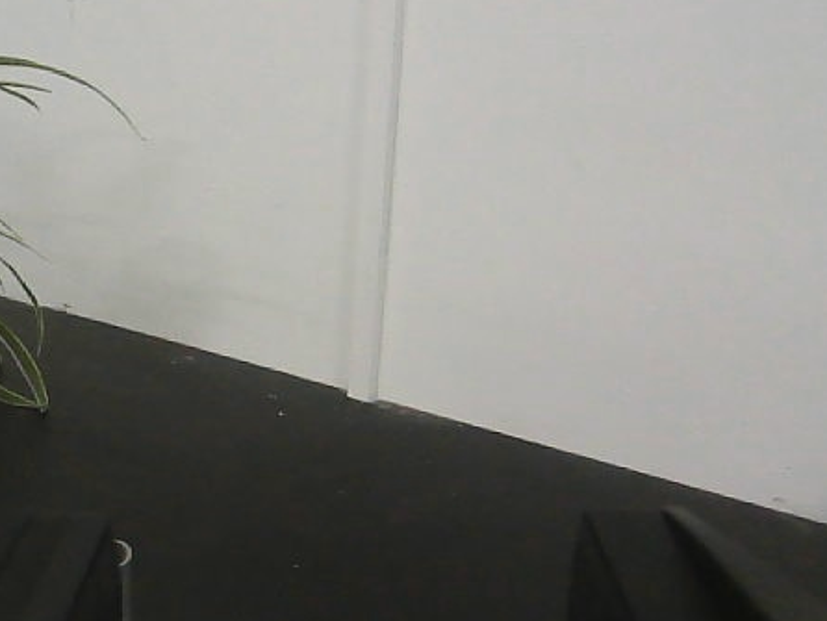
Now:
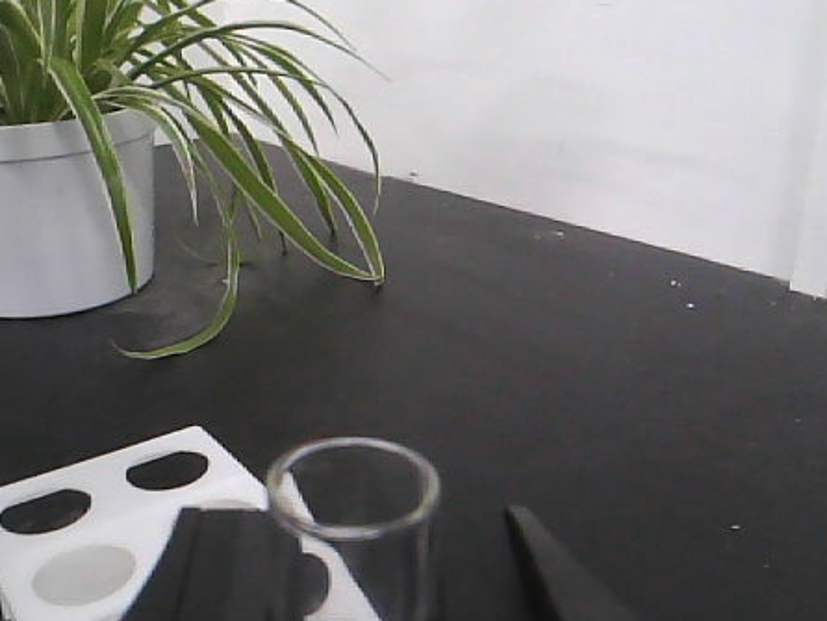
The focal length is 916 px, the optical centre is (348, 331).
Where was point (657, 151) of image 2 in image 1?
[256, 297]
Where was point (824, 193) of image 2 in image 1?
[362, 331]
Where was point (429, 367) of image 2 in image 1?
[90, 478]
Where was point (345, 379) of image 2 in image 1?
[23, 494]
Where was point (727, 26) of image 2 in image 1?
[294, 215]
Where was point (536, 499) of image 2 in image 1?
[171, 567]
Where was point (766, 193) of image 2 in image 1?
[328, 330]
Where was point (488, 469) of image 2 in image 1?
[137, 550]
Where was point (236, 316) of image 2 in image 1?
out of view
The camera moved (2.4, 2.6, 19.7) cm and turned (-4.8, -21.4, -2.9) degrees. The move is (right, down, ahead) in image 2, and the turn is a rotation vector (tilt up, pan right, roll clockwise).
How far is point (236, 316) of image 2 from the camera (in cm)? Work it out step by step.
In image 1: out of view, so can't triangulate
Estimated depth ≈ 59.8 cm
